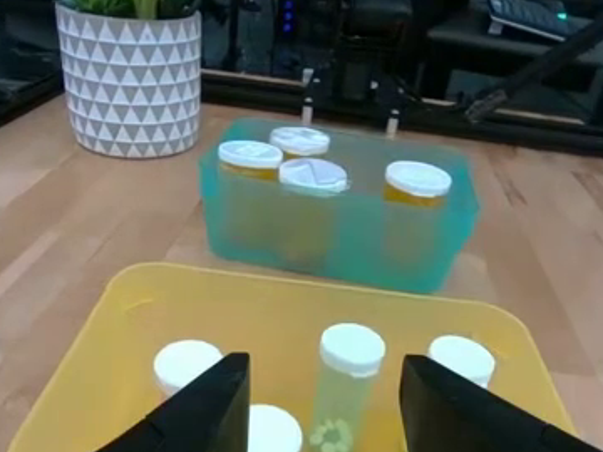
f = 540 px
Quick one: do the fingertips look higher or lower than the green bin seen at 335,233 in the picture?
The fingertips are lower in the picture.

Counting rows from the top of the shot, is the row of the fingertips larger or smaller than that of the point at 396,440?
The row number is smaller for the fingertips.

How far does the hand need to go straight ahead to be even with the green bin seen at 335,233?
261 millimeters or so.

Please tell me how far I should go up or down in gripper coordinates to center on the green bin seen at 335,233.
It's 34 millimeters down in the gripper's frame.

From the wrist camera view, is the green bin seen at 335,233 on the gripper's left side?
No.

